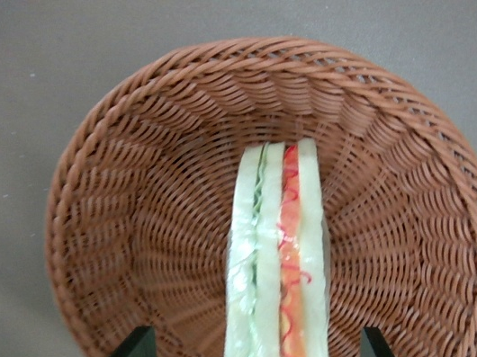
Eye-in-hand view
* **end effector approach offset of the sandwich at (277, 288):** 1.1 centimetres
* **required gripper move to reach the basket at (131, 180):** 9.7 centimetres left / 6.6 centimetres up / 9.7 centimetres forward
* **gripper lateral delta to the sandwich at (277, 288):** 0.8 centimetres right
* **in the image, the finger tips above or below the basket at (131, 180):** below
